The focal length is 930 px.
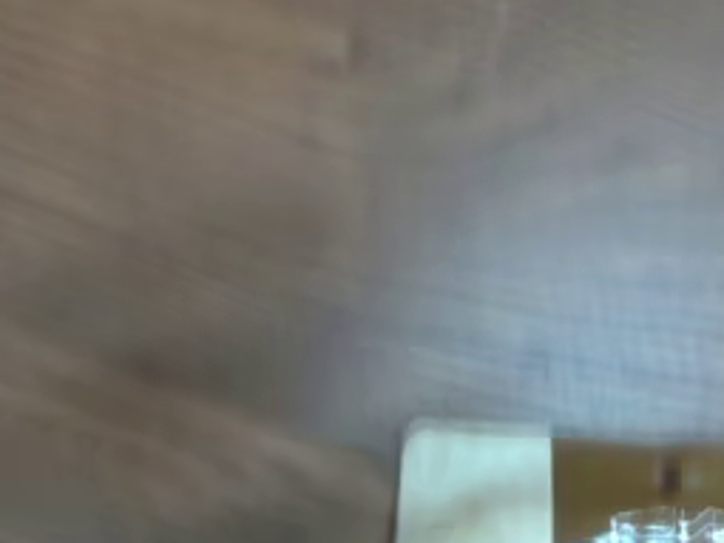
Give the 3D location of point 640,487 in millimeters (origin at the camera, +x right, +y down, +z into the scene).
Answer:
(81, 62, 263)

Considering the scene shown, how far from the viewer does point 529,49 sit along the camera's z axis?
291 millimetres

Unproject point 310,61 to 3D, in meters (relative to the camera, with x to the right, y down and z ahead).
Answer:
(-0.016, -0.066, 0.292)

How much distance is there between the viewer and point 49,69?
29.3 cm

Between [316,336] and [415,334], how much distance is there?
0.03m

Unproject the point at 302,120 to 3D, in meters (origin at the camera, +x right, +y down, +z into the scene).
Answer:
(-0.018, -0.047, 0.290)

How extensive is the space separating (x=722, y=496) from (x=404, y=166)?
13.6cm

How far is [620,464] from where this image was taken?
0.27m

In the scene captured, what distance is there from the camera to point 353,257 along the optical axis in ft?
0.93

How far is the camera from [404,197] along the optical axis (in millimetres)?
286

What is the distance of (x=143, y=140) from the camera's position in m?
0.29

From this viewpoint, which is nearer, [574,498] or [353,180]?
[574,498]

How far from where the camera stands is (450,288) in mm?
283

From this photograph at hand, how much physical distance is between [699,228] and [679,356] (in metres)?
0.04

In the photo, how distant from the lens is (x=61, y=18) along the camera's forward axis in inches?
11.60

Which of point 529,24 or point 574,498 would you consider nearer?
point 574,498

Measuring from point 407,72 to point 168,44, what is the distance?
0.246 ft

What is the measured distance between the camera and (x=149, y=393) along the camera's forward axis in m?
0.28

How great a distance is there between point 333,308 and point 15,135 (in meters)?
0.11

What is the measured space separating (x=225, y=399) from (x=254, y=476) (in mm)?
24
